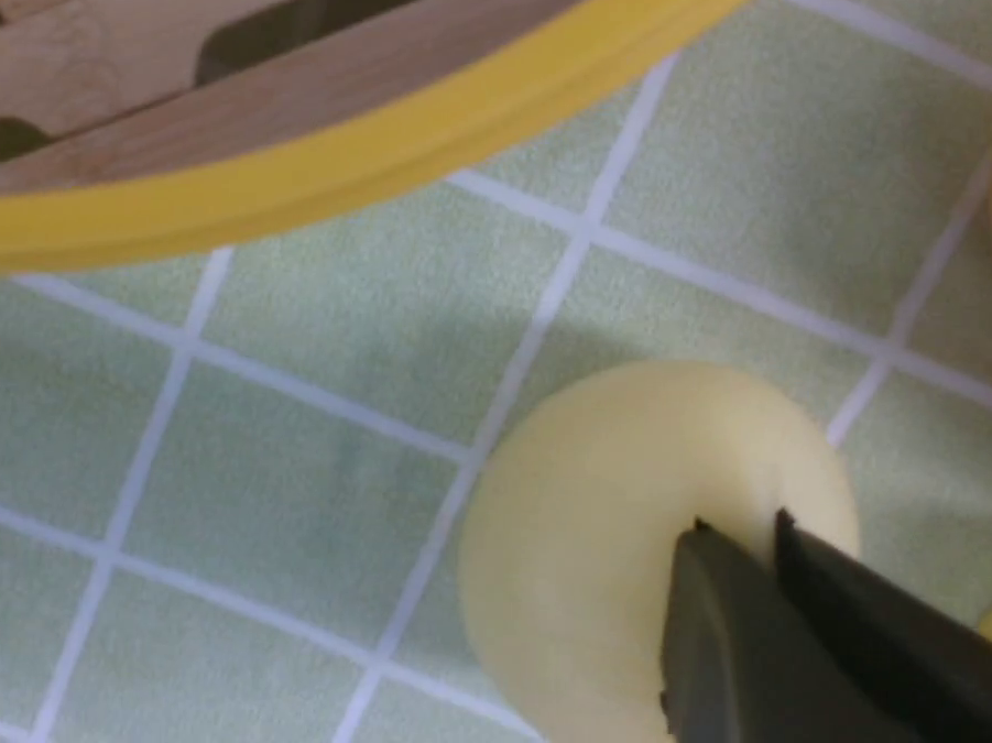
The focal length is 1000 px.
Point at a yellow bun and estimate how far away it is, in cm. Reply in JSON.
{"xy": [666, 444], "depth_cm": 13.3}
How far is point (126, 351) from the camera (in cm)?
15.7
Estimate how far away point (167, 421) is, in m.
0.160
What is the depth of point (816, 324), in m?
0.143
